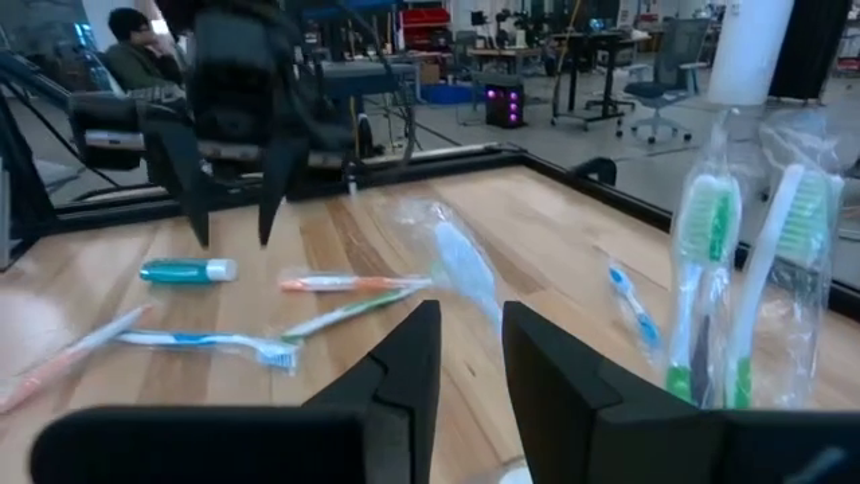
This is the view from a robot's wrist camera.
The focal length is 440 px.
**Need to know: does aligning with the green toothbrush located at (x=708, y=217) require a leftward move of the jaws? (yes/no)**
no

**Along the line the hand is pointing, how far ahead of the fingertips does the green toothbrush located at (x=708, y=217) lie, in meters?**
The remaining forward travel before the fingers are even with the green toothbrush located at (x=708, y=217) is 0.038m.

